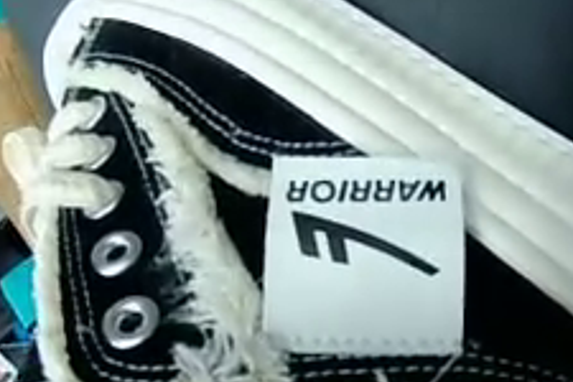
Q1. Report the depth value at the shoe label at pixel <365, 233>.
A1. The camera is 9 cm from the shoe label at pixel <365, 233>.

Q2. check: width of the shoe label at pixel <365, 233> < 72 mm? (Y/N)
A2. Y

